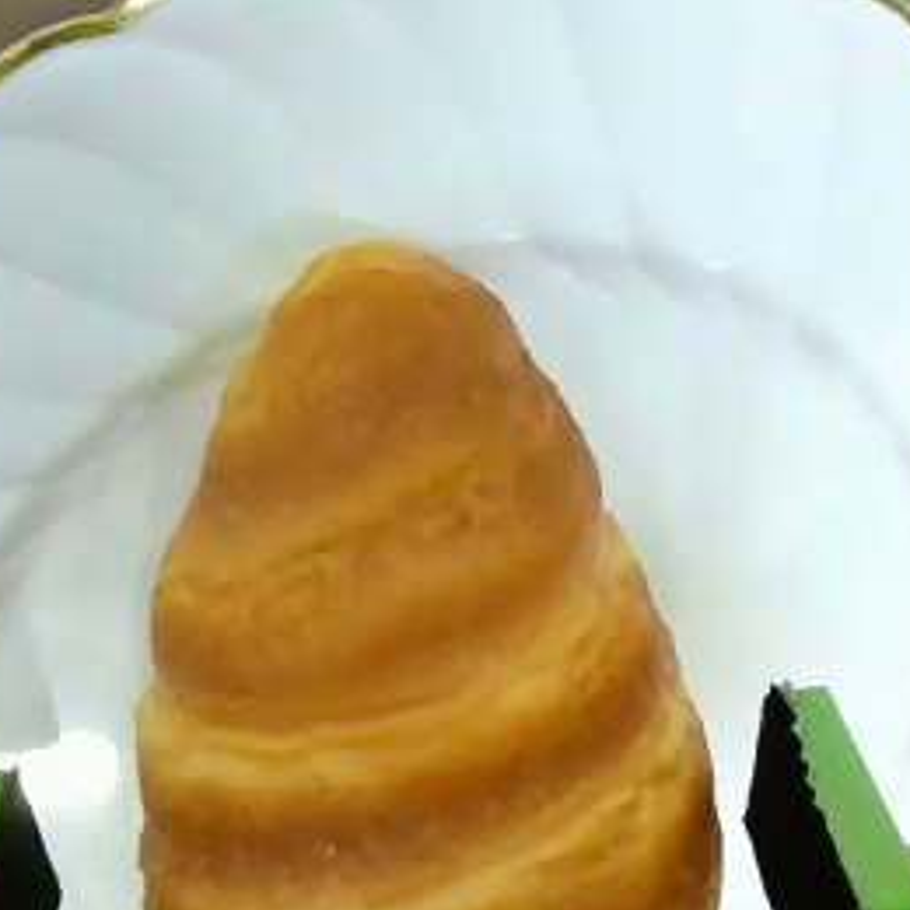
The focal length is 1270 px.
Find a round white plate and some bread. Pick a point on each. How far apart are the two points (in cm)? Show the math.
Round white plate: pixel (831, 316), depth ≈ 14.5 cm
Bread: pixel (435, 824), depth ≈ 12.3 cm
Gap across the image ≈ 7.4 cm
Depth gap = 14.5 − 12.3 = 2.2 cm
Straight-line distance = √(gap across the image² + depth gap²) = √(7.4² + 2.2²) = 7.7 cm
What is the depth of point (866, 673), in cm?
16.7
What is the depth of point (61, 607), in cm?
14.5
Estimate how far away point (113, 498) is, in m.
0.14
